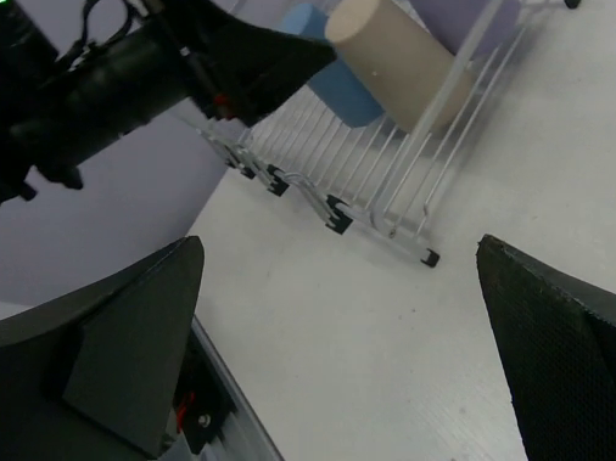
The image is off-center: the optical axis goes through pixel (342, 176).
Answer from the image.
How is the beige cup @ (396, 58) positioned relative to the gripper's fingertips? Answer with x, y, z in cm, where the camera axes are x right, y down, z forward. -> [4.7, -11.6, 24.9]
